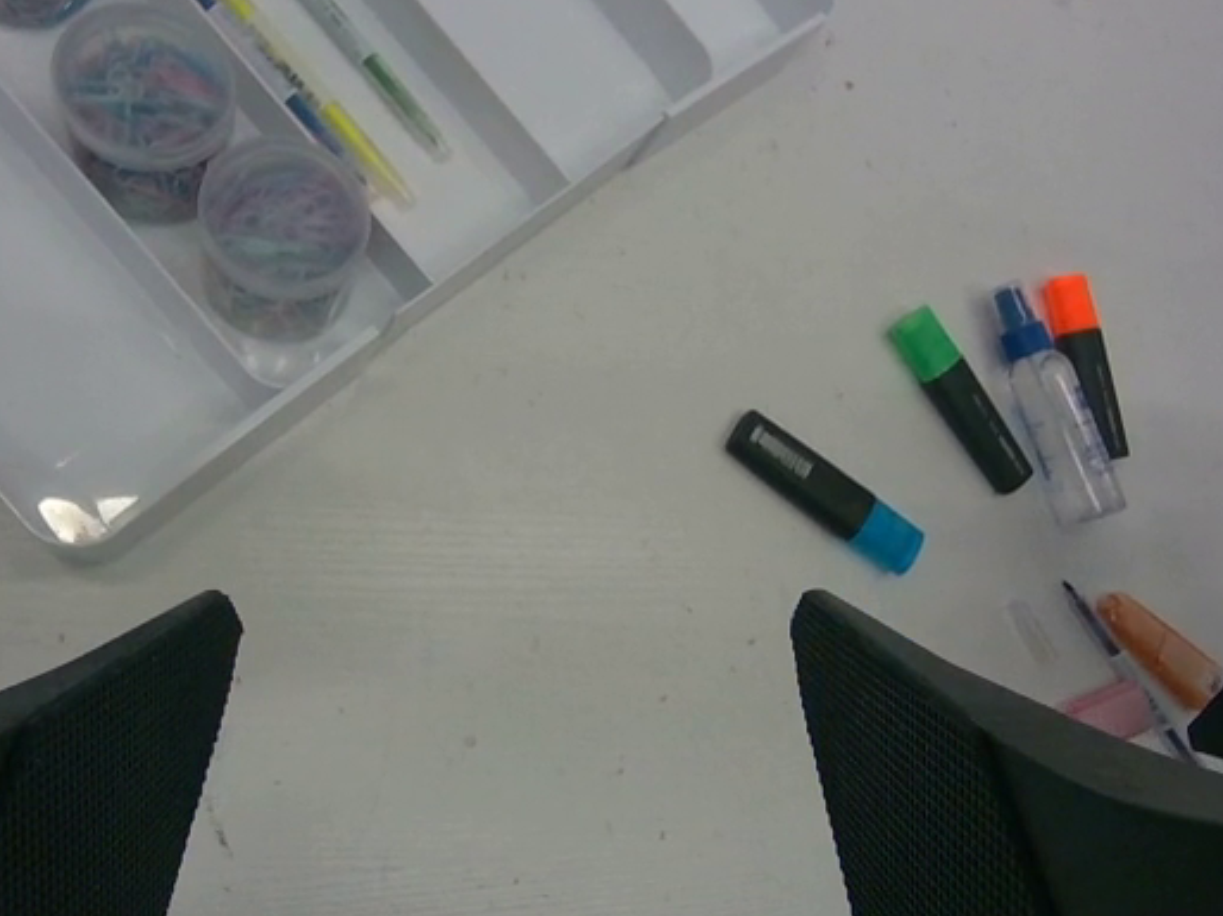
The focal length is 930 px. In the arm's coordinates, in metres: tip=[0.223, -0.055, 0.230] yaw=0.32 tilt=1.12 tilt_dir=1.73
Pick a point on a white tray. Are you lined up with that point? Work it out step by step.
White tray: pixel (565, 36)
Going straight down, the gripper lands at: (341, 693)
Offset right in the picture ≈ 0.085 m
Offset up in the picture ≈ 0.309 m
Picture right, in the arm's axes = (cos(yaw), sin(yaw)) = (cos(0.32), sin(0.32)) = (0.949, 0.315)
Picture up, in the arm's axes = (-sin(yaw), cos(yaw)) = (-0.315, 0.949)
Move = offset right · picture right + offset up · picture up = 0.085 · (0.949, 0.315) + 0.309 · (-0.315, 0.949) = (-0.017, 0.320) m
New position = tip + move = (0.223, -0.055) + (-0.017, 0.320) = (0.206, 0.265) m
Length of the move = √((-0.017)² + 0.320²) = 0.320 m
Lined up (within 0.02 m)? 0.320 ≥ 0.02, so no
